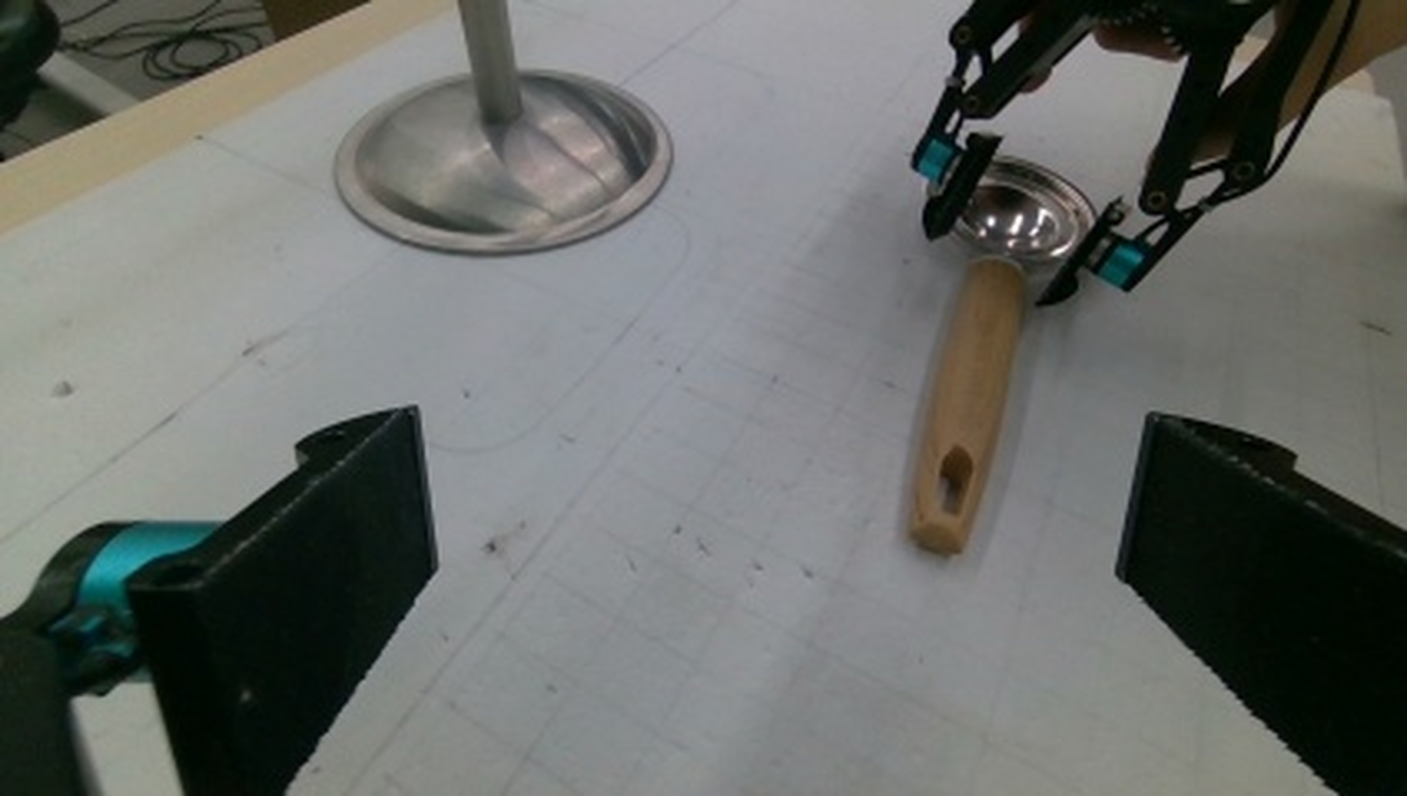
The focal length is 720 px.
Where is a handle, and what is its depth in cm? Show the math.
Pixel: (963, 389)
Endpoints: (931, 398), (1003, 412)
Apparent span = √((1003 - 931)² + (412 - 398)²) = 73 px
Actual span ≈ 2.3 cm
Depth = focal length · actual span / apparent span = 720 · 2.3 / 73 = 22.7 cm
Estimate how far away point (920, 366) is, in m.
0.260
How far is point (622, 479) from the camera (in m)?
0.221
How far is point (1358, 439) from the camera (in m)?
0.250
